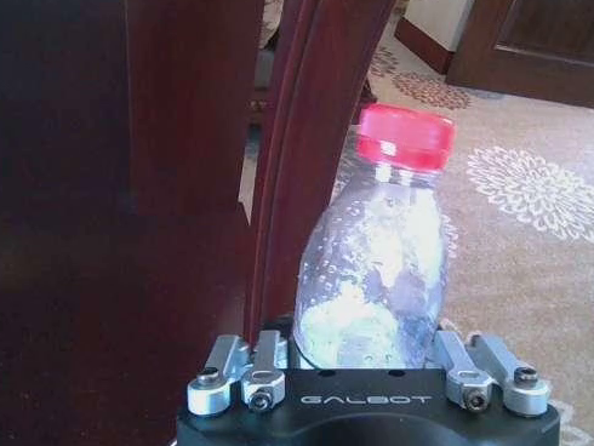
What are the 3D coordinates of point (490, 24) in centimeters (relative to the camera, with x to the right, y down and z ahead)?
(70.2, -72.1, 166.7)

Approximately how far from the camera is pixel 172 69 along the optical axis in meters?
0.680

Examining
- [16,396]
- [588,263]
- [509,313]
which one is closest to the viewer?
[16,396]

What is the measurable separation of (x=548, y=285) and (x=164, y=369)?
30.84 inches

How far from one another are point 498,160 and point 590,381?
0.741 metres

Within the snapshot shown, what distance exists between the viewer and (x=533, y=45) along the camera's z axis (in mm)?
1716

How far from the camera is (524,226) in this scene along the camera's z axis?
1118mm

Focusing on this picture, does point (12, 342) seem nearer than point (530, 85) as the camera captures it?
Yes

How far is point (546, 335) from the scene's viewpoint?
0.850 metres

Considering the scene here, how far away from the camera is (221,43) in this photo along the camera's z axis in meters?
0.676

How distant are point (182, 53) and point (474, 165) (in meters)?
0.925

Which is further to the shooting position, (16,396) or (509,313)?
(509,313)

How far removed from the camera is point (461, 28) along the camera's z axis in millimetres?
1732

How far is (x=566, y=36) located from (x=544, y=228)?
3.338 feet

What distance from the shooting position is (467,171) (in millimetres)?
1271

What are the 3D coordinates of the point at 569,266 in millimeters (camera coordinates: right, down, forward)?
(611, 97, 1024)

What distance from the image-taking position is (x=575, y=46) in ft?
5.726

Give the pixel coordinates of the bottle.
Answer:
(377, 264)
